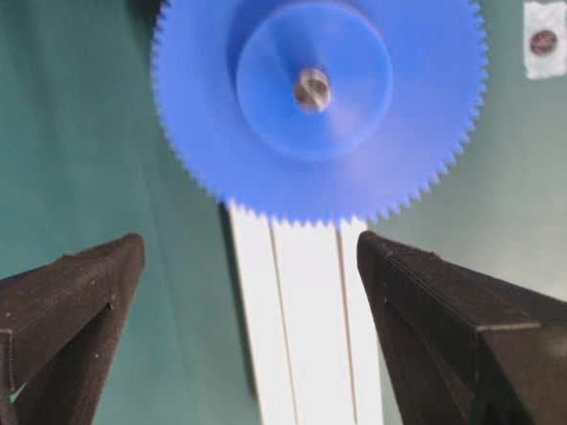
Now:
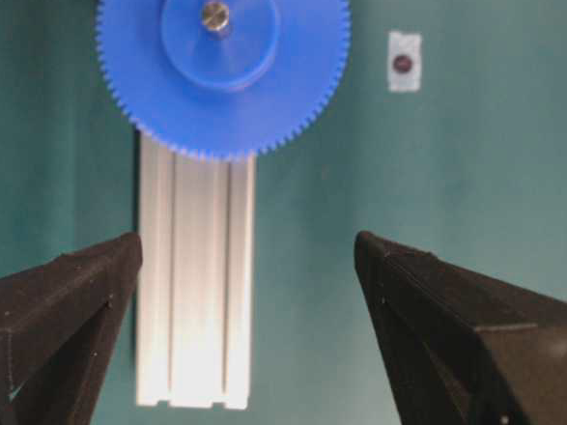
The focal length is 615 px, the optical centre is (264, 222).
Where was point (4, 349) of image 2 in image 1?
on the gripper
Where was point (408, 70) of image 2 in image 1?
[550, 49]
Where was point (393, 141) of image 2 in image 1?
[533, 142]
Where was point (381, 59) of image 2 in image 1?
[515, 42]
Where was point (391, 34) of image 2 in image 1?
[527, 7]
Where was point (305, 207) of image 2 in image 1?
[427, 232]
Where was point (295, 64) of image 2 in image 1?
[415, 110]
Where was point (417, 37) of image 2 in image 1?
[561, 4]
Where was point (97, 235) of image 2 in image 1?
[192, 288]
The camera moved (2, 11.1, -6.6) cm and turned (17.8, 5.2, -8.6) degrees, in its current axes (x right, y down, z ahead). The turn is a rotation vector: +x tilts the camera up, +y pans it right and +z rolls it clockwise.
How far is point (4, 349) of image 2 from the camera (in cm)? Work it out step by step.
In image 1: it moves with the camera, so can't triangulate
Depth ≈ 9.4 cm
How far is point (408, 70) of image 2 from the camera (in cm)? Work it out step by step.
In image 1: (550, 49)
Lens distortion: small
Corrected for the turn = (550, 49) rotated by (-17.8, -5.2, 8.6) degrees = (485, 284)
Parallax in y = 284 - 70 = 214 px
Pixels from centre = 284 - 222 = 62 px
Depth = (focal length × move down - pixels from centre × move ahead) / parallax = (615 × 11.1 - 62 × (-6.6)) / 214 = (6826.5 - (-409.2)) / 214 = 7235.7 / 214 = 33.8 cm
